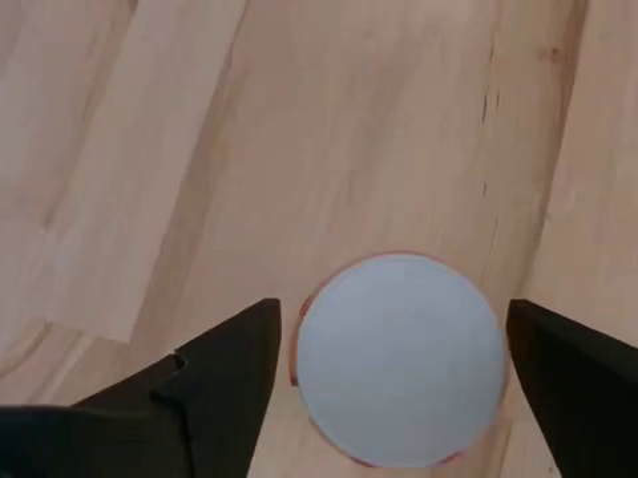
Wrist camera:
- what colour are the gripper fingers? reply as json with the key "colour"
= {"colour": "black"}
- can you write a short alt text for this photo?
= a round, pale object with a reddish edge sits between two dark gripper fingers above a wooden surface.
- Between the white cap near x=399, y=357 and the spot at pixel x=274, y=325, how far is it (meters)?
= 0.029
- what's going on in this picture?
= a gripper's two black fingers are on either side of a round whitish object, with a light wood surface behind it.
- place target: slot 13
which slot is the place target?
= slot 13
